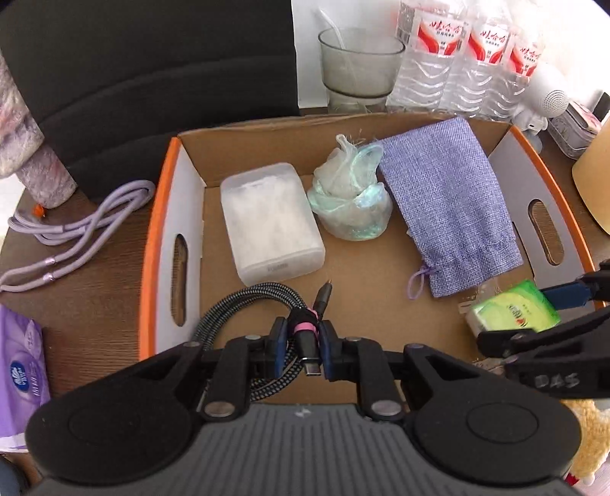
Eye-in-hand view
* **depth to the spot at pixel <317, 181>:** 219 millimetres
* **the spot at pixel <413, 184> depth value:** 208 millimetres
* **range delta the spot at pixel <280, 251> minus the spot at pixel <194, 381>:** 114 millimetres
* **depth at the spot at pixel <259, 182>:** 208 millimetres
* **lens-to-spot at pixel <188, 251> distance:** 201 millimetres
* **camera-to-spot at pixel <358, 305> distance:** 208 millimetres
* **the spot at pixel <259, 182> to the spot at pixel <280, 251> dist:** 56 millimetres
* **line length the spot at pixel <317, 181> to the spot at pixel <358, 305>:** 101 millimetres
